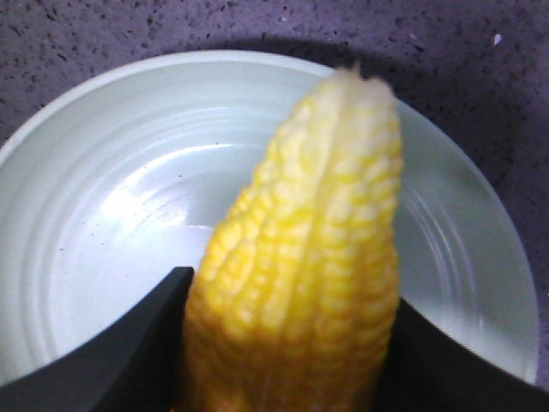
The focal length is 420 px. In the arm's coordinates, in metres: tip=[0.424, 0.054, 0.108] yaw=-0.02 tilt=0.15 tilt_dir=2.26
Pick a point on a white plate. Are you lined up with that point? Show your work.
White plate: pixel (121, 176)
Where the gripper would land: (274, 298)
Gap right in the picture ~ -0.058 m
Gap up in the picture ~ 0.025 m
Picture right, in the arm's axes = (cos(yaw), sin(yaw)) = (cos(-0.02), sin(-0.02)) = (1.000, -0.020)
Picture up, in the arm's axes = (-sin(yaw), cos(yaw)) = (0.020, 1.000)
Move = gap right * picture right + gap up * picture up = -0.058 * (1.000, -0.020) + 0.025 * (0.020, 1.000) = (-0.058, 0.026) m
Target = tip + move = (0.424, 0.054) + (-0.058, 0.026) = (0.366, 0.080) m
Length of the move = sqrt((-0.058)**2 + 0.026**2) = 0.064 m
Lined up (within 0.02 m)? 0.064 >= 0.02, so no
